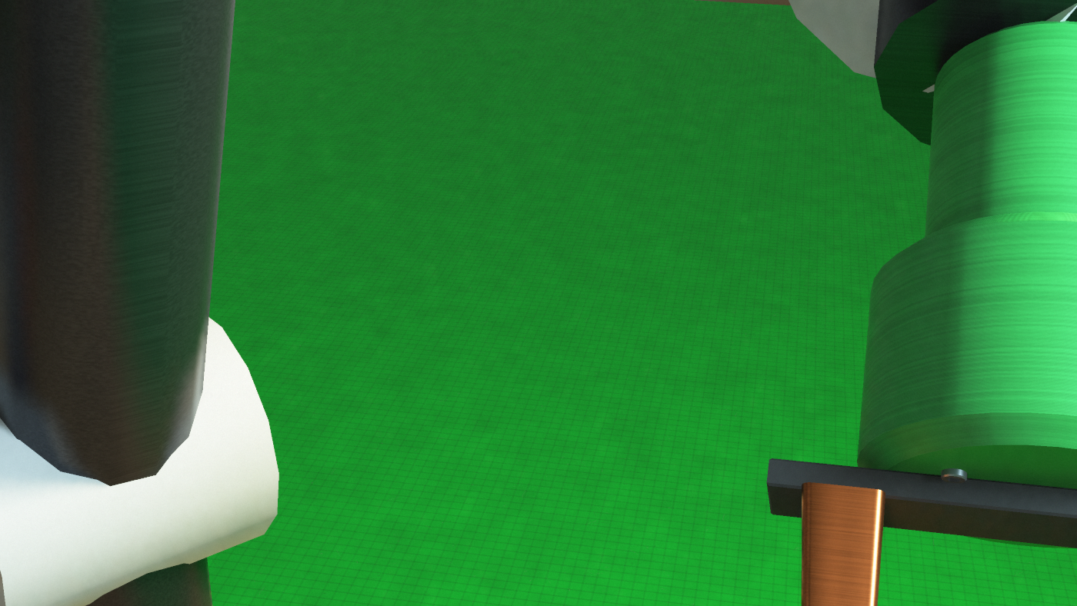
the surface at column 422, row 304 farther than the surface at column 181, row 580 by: 1.97 m
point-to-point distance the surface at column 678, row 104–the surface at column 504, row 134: 0.53 m
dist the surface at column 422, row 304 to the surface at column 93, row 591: 2.00 m
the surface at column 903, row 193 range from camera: 3.06 m
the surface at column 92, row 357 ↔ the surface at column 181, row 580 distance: 0.13 m
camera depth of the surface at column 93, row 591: 0.52 m
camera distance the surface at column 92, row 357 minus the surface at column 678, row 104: -3.18 m
